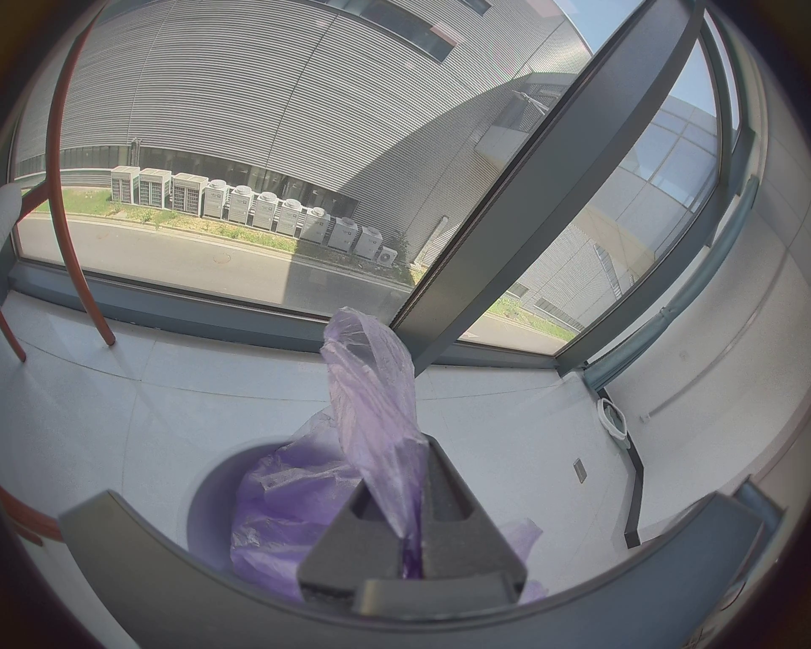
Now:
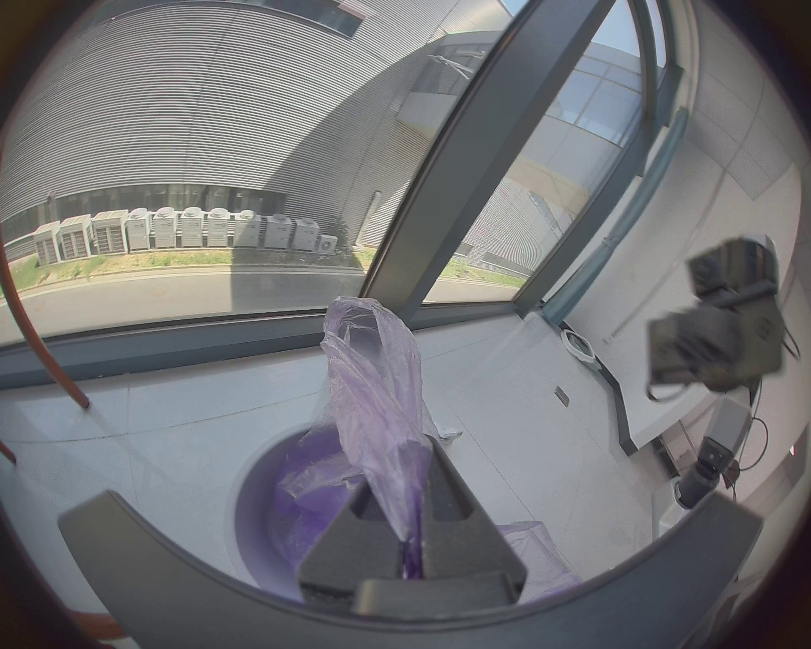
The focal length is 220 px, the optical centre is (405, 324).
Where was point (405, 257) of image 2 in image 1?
[457, 286]
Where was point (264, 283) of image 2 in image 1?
[318, 278]
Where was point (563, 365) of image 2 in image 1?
[591, 434]
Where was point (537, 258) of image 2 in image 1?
[591, 316]
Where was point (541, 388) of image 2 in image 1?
[560, 457]
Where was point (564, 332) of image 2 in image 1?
[601, 401]
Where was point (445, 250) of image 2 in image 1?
[495, 287]
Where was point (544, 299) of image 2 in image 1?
[588, 361]
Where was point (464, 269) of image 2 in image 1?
[514, 310]
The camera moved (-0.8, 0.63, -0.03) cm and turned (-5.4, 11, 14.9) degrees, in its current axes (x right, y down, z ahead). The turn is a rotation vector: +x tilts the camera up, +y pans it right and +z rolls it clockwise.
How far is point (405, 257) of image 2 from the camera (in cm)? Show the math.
In image 1: (457, 286)
Lens distortion: small
Without the rotation = (457, 286) rotated by (5.4, -11, -14.9) degrees = (401, 259)
Disparity in x = 401 - 405 = -4 px, too small to triangulate
Depth ~ 52.5 cm
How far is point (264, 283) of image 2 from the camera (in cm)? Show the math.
In image 1: (318, 278)
Lens distortion: too large to triangulate
Depth ~ 46.4 cm
